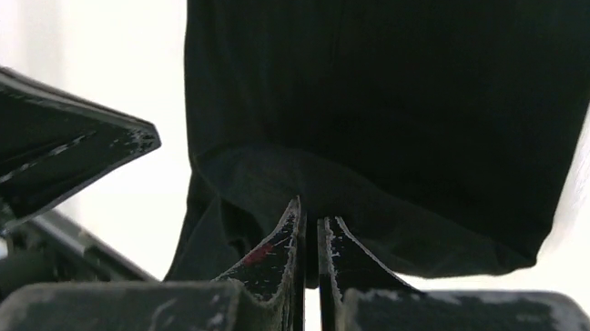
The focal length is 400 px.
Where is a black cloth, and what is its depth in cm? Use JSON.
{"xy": [396, 50], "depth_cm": 20.4}
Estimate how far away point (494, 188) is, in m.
0.195
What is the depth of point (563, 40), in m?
0.169
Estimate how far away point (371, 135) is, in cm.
22.0
